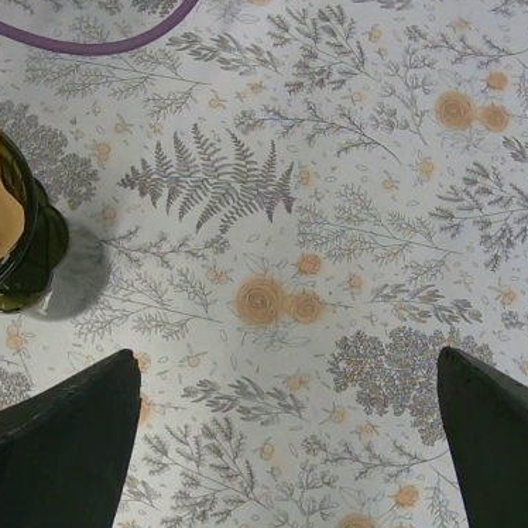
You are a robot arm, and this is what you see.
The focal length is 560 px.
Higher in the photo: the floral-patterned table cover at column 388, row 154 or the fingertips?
The floral-patterned table cover at column 388, row 154
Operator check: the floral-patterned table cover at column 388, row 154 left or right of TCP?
Right
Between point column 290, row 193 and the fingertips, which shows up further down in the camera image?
The fingertips
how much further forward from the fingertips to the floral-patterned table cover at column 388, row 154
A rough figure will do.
35 cm
